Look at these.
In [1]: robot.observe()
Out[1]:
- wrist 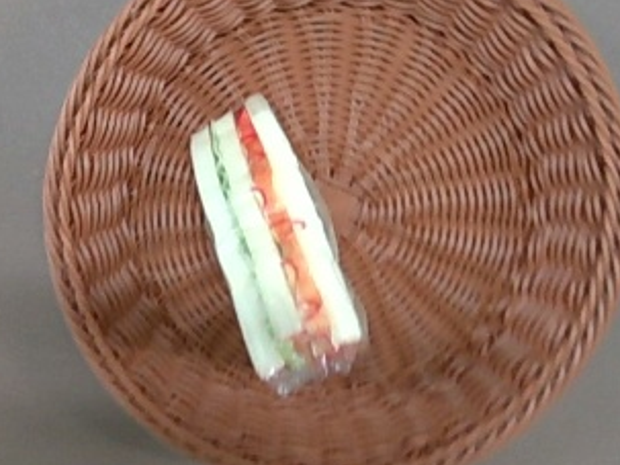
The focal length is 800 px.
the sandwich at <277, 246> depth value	35.6 cm.
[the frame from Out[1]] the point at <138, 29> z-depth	38.4 cm.
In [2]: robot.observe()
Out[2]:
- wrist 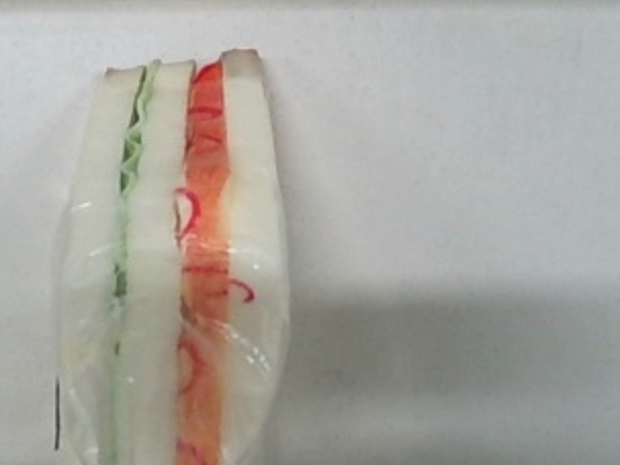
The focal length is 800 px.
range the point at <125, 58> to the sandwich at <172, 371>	11.5 cm.
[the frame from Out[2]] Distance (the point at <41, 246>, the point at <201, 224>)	7.9 cm.
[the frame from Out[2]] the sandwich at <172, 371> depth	16.0 cm.
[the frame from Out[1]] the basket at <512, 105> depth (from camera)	44.1 cm.
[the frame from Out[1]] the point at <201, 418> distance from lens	42.1 cm.
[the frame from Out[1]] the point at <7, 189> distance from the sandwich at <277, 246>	18.4 cm.
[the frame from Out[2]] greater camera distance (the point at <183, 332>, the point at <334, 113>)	The point at <334, 113>.
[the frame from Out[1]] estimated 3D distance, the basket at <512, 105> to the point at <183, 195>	18.3 cm.
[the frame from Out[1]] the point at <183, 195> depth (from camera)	43.2 cm.
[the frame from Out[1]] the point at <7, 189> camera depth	44.2 cm.
